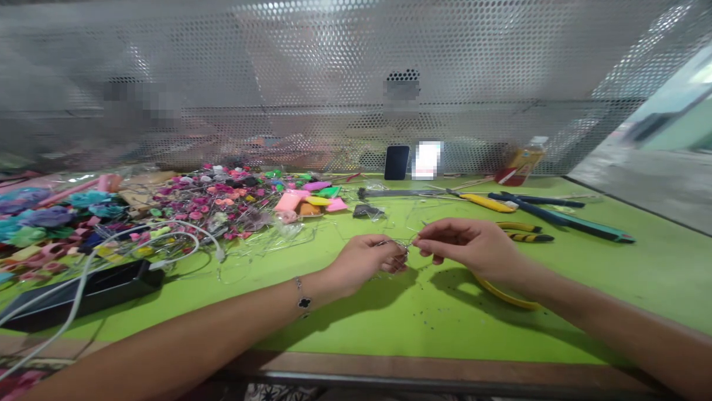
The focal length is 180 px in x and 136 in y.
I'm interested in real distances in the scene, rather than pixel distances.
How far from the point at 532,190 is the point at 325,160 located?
0.73 meters

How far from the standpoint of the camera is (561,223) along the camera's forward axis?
1.384 feet

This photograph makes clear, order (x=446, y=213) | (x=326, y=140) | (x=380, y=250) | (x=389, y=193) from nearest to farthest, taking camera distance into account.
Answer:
(x=380, y=250)
(x=446, y=213)
(x=389, y=193)
(x=326, y=140)

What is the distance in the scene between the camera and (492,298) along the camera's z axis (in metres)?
0.27

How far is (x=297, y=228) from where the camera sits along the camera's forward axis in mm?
395

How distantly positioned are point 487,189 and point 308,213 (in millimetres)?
545

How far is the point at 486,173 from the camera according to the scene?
27.26 inches

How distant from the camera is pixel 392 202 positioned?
1.683ft

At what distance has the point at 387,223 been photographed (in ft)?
1.43

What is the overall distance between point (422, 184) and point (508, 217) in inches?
9.87

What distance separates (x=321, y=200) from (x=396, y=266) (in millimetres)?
273

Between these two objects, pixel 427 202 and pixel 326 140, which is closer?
pixel 427 202

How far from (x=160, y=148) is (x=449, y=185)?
110.8cm

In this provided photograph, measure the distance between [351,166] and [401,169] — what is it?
0.21 m

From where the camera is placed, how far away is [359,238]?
28.3cm

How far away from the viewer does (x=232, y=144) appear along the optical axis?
0.86 meters

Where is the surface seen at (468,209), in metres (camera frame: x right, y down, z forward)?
(0.286, 0.031, 0.485)

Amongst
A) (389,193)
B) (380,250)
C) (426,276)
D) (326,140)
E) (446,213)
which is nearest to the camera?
(380,250)

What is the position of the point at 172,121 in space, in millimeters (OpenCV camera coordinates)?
(-1074, -613, 1026)

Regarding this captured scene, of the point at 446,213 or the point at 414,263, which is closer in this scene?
the point at 414,263

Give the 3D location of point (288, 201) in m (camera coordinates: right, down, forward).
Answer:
(-0.169, 0.003, 0.453)

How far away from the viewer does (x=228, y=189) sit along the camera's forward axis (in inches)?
16.52
